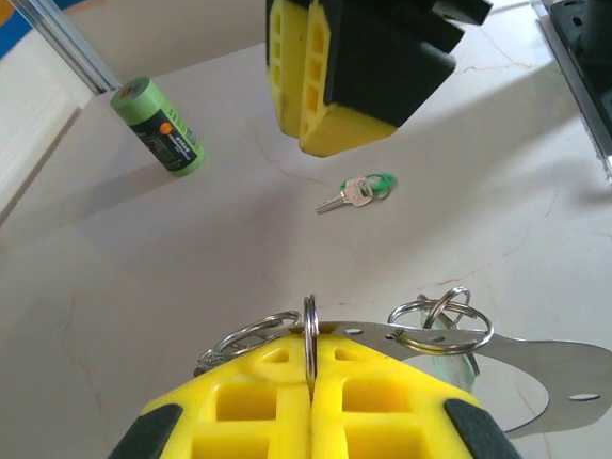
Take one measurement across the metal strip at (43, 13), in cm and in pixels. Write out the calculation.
Real span ≈ 5.1 cm
Edges: (32, 24), (54, 4)
Span in the image = √((54 - 32)² + (24 - 4)²) = 30 px
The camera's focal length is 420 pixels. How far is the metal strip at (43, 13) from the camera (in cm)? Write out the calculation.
Depth = focal length · real span / span in the image = 420 · 5.1 / 30 = 71.4 cm
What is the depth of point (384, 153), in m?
0.389
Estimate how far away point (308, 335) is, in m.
0.085
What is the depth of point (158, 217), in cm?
45.6
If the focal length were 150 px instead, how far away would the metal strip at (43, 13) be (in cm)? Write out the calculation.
Depth = focal length · real span / span in the image = 150 · 5.1 / 30 = 25.5 cm
